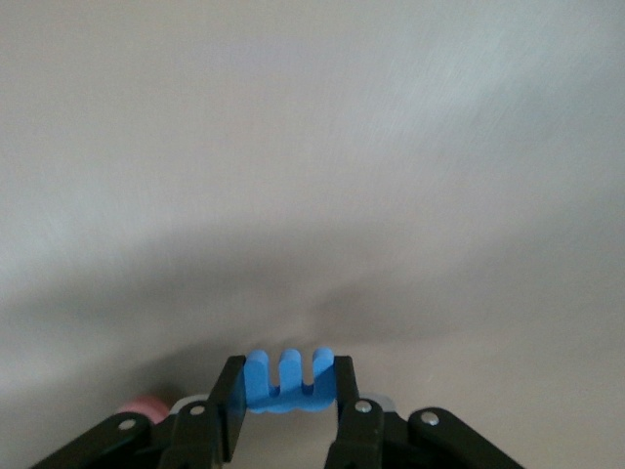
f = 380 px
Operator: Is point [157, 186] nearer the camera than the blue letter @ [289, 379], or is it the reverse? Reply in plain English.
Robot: The blue letter @ [289, 379].
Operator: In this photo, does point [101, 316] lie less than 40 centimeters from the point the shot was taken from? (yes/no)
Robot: yes
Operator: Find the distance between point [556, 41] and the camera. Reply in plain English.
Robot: I'd say 17.8 centimeters.
